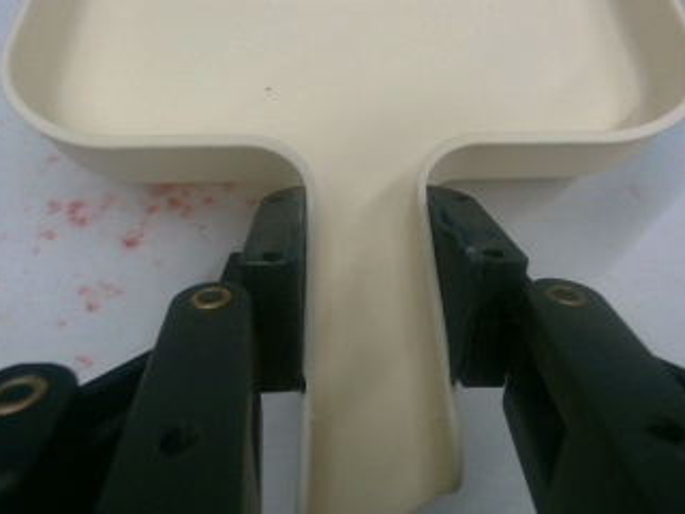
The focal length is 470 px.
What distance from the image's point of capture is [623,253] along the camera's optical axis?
132mm

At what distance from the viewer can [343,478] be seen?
0.087 meters

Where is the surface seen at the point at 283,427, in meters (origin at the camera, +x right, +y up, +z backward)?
(-0.014, -0.041, -0.111)

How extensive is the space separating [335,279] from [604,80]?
8.7 cm

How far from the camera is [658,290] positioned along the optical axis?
129 mm

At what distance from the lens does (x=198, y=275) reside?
0.437 ft

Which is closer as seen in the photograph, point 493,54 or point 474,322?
point 474,322

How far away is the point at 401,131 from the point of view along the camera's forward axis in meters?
0.115

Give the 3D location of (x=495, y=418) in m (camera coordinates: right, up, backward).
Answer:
(0.039, -0.041, -0.117)

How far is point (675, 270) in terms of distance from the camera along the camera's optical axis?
130 millimetres

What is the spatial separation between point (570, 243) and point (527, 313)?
0.076 m

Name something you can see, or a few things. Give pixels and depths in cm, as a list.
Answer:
- dustpan [170,86]: 11.8 cm

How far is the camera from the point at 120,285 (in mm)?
133

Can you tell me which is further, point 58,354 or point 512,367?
point 58,354

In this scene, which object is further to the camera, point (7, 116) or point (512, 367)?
point (7, 116)

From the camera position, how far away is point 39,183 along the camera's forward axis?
0.142m

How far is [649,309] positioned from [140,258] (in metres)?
0.145
